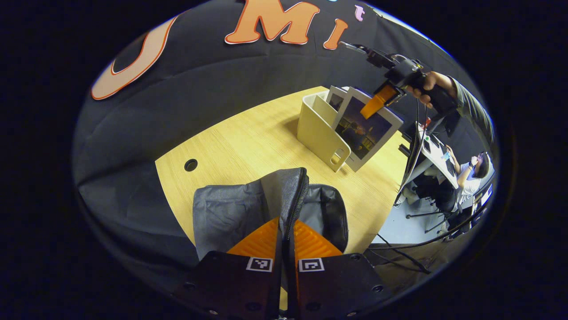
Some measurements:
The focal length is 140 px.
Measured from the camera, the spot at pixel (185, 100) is 35.9cm away.
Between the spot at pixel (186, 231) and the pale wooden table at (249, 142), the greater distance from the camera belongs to the pale wooden table at (249, 142).
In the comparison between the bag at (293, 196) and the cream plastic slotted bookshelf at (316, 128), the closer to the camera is the bag.
